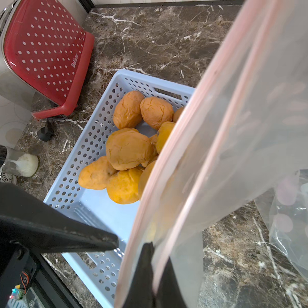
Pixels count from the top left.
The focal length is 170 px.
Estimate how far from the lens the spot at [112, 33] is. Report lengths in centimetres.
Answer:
55.2
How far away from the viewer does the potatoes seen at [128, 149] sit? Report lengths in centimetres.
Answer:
28.5
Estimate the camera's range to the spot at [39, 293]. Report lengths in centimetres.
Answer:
39.1
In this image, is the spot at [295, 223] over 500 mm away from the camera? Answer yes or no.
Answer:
no
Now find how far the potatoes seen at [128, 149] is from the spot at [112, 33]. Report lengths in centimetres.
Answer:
45.4
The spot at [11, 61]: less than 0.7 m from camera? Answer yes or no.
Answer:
yes
